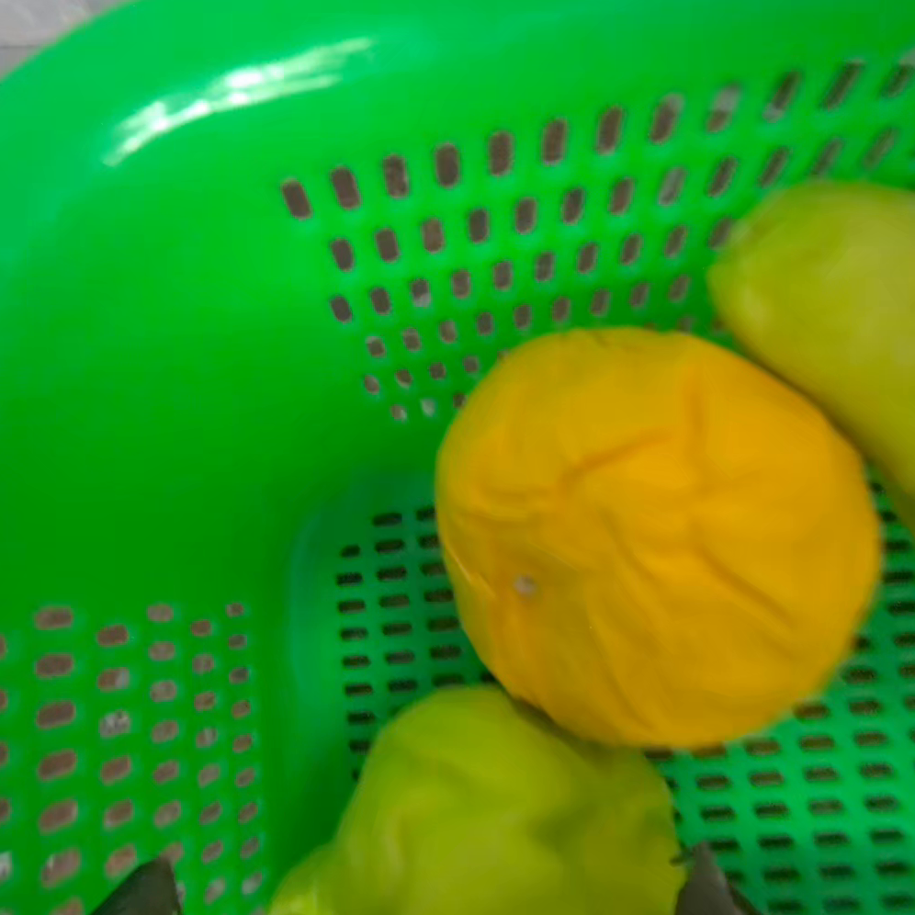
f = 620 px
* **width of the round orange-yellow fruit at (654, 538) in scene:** 7cm
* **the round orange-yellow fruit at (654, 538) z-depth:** 9cm
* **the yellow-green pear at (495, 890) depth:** 9cm
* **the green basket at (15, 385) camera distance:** 9cm
